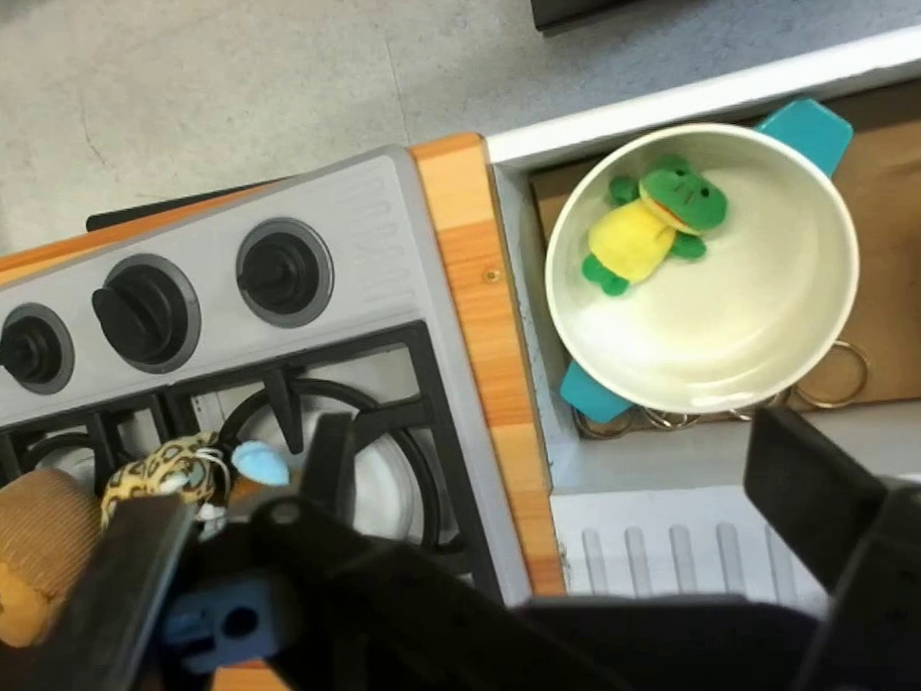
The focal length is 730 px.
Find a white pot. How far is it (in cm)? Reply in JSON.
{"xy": [724, 337], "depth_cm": 36.0}
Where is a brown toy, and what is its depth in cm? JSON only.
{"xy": [33, 549], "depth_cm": 32.1}
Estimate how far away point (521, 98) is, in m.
0.867
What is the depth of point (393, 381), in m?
0.320
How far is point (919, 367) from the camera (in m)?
0.347
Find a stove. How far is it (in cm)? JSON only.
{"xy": [370, 228], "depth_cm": 31.3}
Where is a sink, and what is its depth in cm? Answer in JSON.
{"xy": [644, 461], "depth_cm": 34.1}
